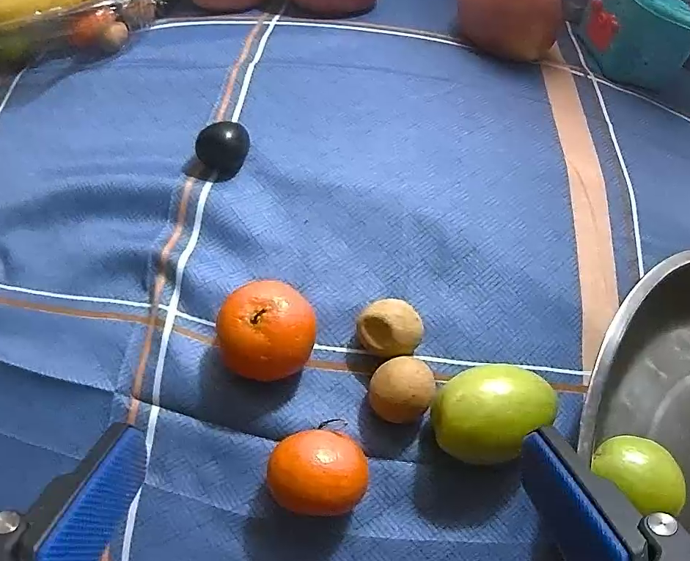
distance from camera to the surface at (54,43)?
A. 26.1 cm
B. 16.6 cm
A
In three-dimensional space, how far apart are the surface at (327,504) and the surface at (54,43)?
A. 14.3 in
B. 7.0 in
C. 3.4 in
A
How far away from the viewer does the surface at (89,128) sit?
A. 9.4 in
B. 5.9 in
A
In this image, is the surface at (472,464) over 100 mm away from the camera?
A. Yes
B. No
A
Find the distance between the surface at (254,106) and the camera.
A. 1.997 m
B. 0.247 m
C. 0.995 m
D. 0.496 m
B
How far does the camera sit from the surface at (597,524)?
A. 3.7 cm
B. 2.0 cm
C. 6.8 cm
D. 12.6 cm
C
